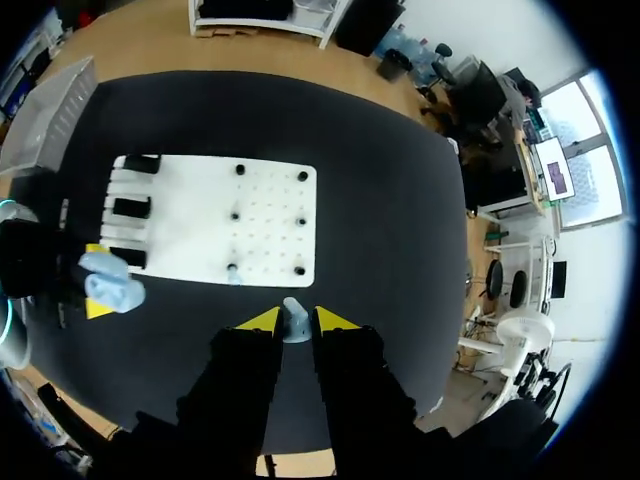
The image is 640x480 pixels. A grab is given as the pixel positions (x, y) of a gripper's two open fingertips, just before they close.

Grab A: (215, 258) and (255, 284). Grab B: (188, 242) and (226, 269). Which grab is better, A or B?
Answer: A

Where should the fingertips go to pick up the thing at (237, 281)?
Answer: [[219, 273], [251, 272]]

